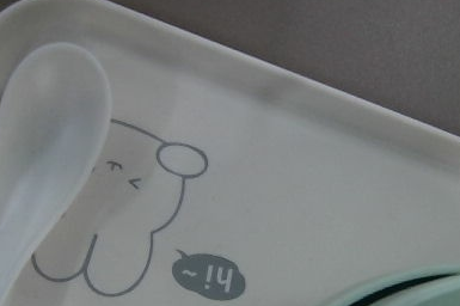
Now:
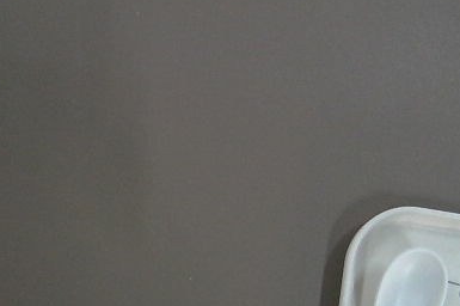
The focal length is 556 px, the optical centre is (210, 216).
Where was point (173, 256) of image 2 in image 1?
out of view
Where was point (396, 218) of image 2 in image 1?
[68, 12]
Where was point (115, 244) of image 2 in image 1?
out of view
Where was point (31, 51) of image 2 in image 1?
out of view
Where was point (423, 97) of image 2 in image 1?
out of view
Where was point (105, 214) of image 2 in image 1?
out of view
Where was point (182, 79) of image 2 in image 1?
out of view
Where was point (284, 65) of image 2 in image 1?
out of view
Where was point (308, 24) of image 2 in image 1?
out of view
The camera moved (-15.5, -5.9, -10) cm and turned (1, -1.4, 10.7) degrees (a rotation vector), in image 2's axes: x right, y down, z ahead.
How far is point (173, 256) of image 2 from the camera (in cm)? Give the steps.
Same point in image 1: out of view, so can't triangulate
Depth by eye ≈ 29.2 cm
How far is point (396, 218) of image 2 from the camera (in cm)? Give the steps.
Same point in image 1: (68, 12)
Lens distortion: small
Corrected for the turn = (68, 12) rotated by (-1, 1.4, -10.7) degrees = (49, 52)
Parallax in x = 49 - 396 = -347 px
Pixels from centre = 49 - 210 = -161 px
Depth = (focal length × move right - pixels from centre × move ahead) / parallax = (556 × (-15.5) - (-161) × (-10)) / (-347) = (-8618 - 1610) / (-347) = -10228 / (-347) = 29.5 cm
